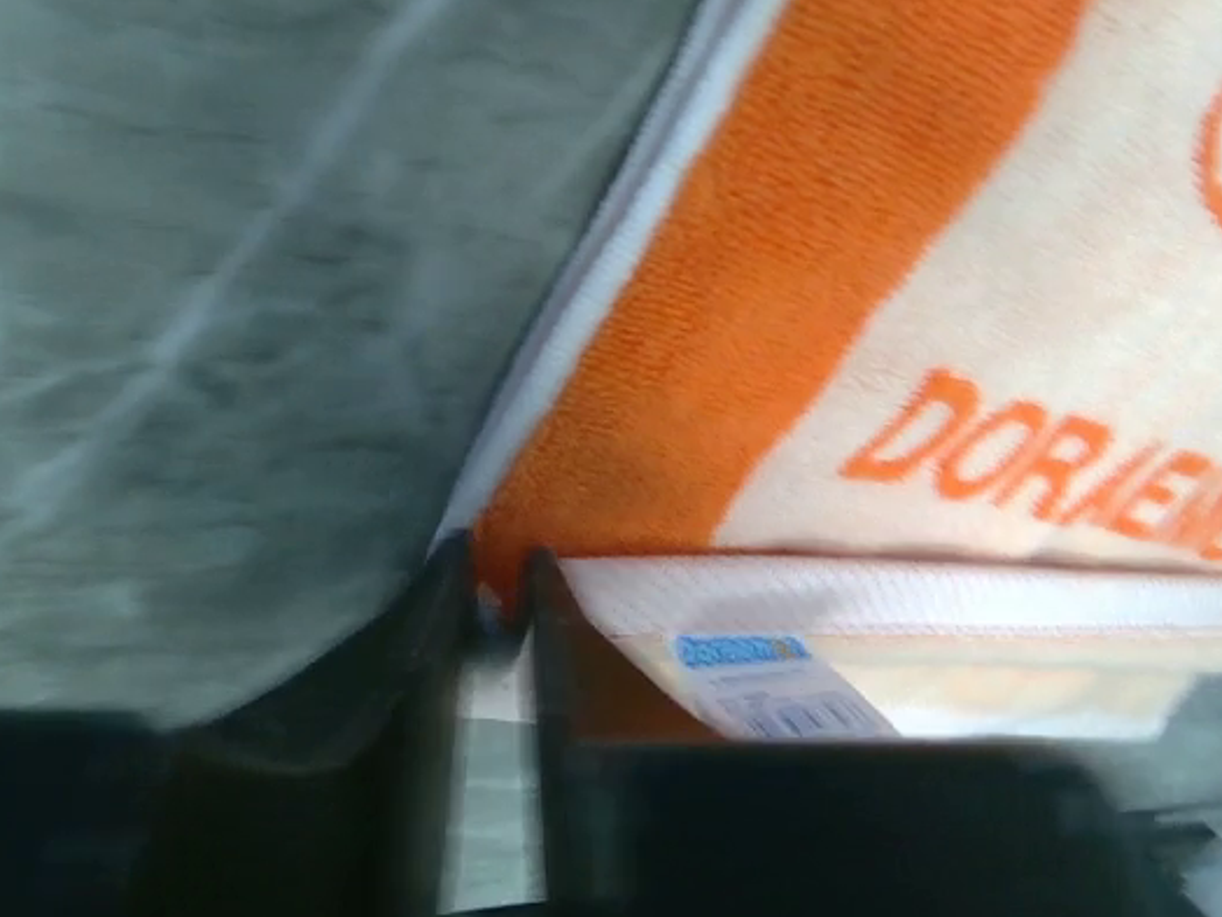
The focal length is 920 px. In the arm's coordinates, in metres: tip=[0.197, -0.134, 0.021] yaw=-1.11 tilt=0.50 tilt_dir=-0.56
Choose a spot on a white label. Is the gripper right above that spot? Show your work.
White label: at (759, 687)
Where the gripper would land: (476, 524)
Gap right in the picture ≈ 0.043 m
Gap up in the picture ≈ -0.031 m
Picture right, in the arm's axes = (cos(yaw), sin(yaw)) = (cos(-1.11), sin(-1.11)) = (0.445, -0.896)
Picture up, in the arm's axes = (-sin(yaw), cos(yaw)) = (0.896, 0.445)
Move = gap right × picture right + gap up × picture up = 0.043 × (0.445, -0.896) + (-0.031) × (0.896, 0.445) = (-0.009, -0.052) m
Target = tip + move = (0.197, -0.134) + (-0.009, -0.052) = (0.188, -0.186) m
Distance to move = √((-0.009)² + (-0.052)²) = 0.053 m
Lined up (within 0.02 m)? 0.053 ≥ 0.02, so no
